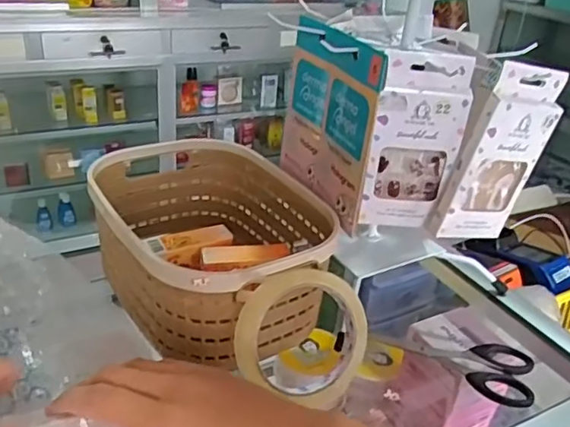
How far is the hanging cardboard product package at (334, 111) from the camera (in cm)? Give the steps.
Edges: (369, 45), (342, 227)
True size ~ 15.1 cm
Size in the image = sqrt((369 - 342)**2 + (227 - 45)**2) = 184 px
Focal length ~ 590 px
Depth = focal length * true size / size in the image = 590 * 15.1 / 184 = 48.4 cm
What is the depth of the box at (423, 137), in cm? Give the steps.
Edges: (433, 52), (403, 226)
True size ~ 13.7 cm
Size in the image = sqrt((433 - 403)**2 + (226 - 52)**2) = 177 px
Depth = focal length * true size / size in the image = 590 * 13.7 / 177 = 45.7 cm
